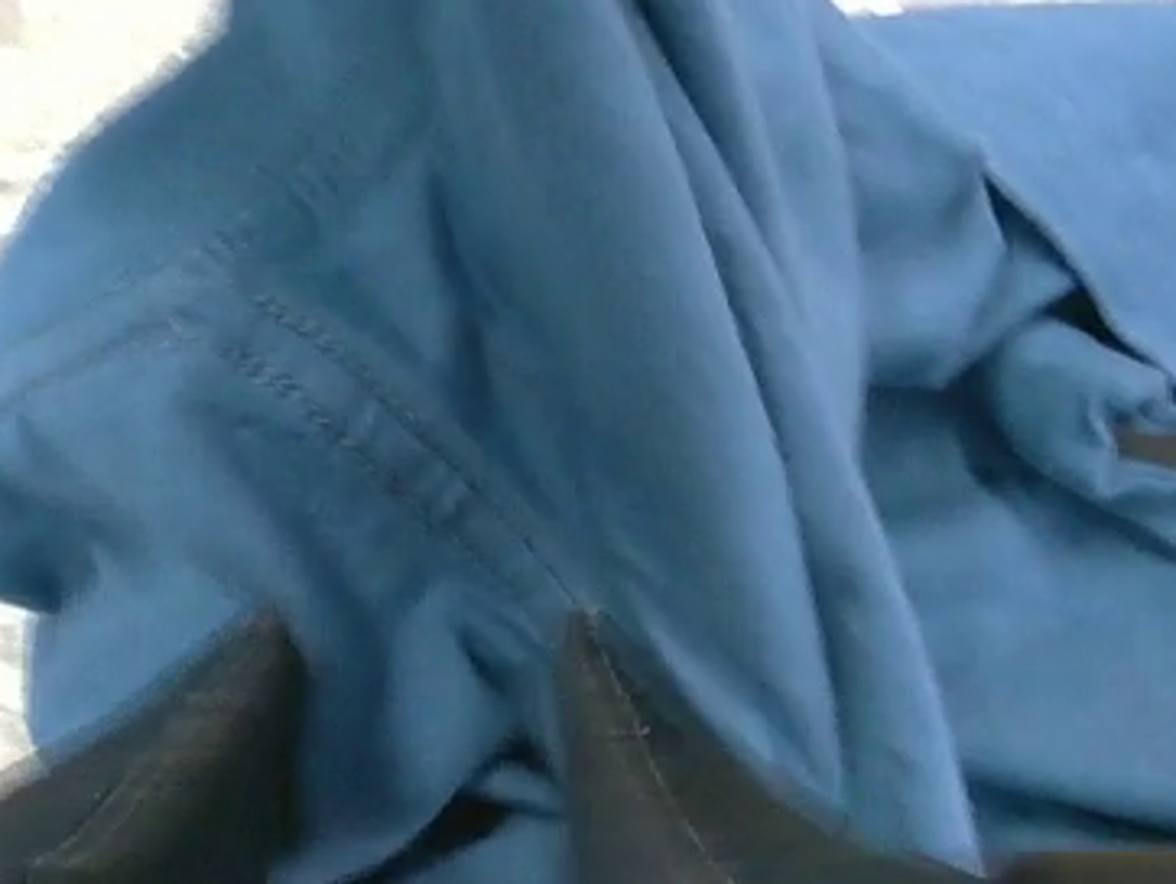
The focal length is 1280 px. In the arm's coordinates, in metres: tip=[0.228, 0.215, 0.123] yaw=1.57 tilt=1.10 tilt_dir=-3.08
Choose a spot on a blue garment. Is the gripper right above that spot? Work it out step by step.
Blue garment: at (553, 268)
Going straight down, the gripper lands at: (419, 638)
Offset right in the image ≈ 0.017 m
Offset up in the image ≈ 0.032 m
Image right, in the arm's axes = (cos(yaw), sin(yaw)) = (cos(1.57), sin(1.57)) = (0.001, 1.000)
Image up, in the arm's axes = (-sin(yaw), cos(yaw)) = (-1.000, 0.001)
Move = offset right × image right + offset up × image up = 0.017 × (0.001, 1.000) + 0.032 × (-1.000, 0.001) = (-0.032, 0.017) m
New position = tip + move = (0.228, 0.215) + (-0.032, 0.017) = (0.196, 0.232) m
Length of the move = √((-0.032)² + 0.017²) = 0.036 m
Lined up (within 0.02 m)? 0.036 ≥ 0.02, so no
